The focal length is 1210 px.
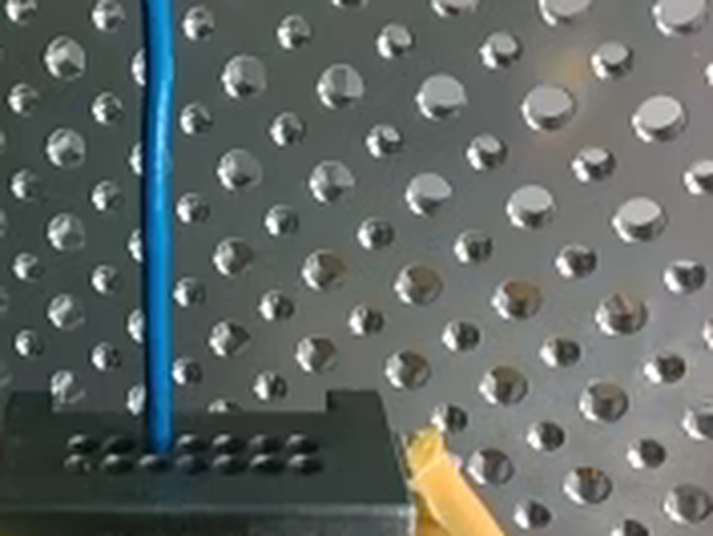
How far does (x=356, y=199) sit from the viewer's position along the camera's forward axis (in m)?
0.256

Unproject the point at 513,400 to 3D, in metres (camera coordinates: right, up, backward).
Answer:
(0.033, -0.029, -0.267)

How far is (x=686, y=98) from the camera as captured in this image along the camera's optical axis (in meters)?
0.238

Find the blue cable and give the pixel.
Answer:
[155, 195]

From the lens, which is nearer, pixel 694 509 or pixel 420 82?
pixel 420 82

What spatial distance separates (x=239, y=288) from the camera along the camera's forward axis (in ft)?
0.880

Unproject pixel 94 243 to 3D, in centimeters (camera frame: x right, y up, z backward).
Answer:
(-5.9, 0.6, -27.0)

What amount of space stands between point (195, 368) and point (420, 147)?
7.4 centimetres

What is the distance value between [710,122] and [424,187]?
0.176ft

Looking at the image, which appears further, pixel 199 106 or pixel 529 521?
pixel 529 521

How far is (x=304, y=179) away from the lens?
0.256 meters

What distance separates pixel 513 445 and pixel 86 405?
0.329ft

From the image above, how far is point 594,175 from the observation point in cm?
24.7

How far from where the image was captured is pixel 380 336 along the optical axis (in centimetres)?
26.6

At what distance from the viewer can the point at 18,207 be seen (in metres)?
0.271

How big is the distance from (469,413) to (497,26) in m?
0.083

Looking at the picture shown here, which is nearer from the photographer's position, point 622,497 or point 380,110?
point 380,110

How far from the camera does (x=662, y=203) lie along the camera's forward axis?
0.806 feet
